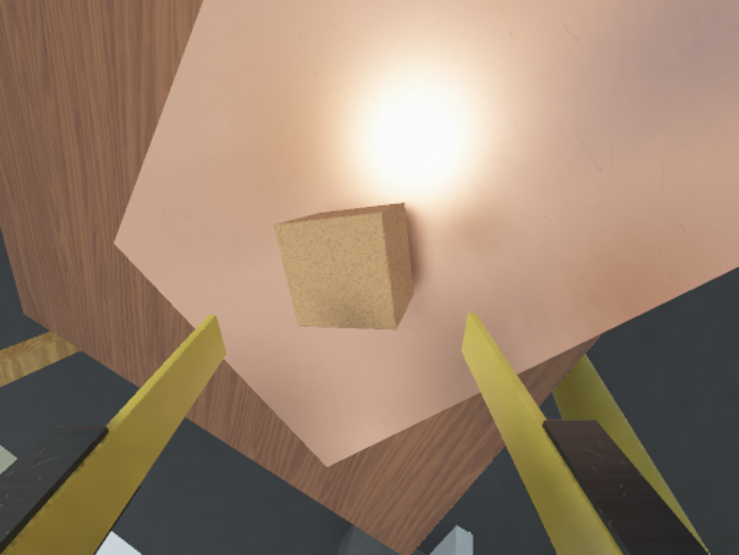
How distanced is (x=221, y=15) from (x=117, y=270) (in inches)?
13.71

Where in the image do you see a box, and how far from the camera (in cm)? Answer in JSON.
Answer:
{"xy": [348, 266], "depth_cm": 19.5}

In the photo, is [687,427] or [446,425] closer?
[446,425]

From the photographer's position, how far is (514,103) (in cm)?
19.0

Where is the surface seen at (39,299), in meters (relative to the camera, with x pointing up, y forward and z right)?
(-0.039, 0.495, -0.577)

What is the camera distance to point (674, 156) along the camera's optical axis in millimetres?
173

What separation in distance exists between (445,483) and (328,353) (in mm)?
202

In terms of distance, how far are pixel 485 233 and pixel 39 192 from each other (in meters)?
0.582

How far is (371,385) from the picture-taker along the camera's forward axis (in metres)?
0.312

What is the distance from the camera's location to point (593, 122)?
0.180 metres

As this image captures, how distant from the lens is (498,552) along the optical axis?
129.5 cm

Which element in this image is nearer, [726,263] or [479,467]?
[726,263]

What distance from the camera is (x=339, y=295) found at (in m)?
0.205

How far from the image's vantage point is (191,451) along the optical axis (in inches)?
75.86

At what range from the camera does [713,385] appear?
2.626 ft

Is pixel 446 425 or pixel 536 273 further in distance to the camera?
pixel 446 425

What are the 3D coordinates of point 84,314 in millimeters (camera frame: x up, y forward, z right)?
(-60, 462, -465)

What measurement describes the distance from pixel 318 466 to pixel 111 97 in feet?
1.649
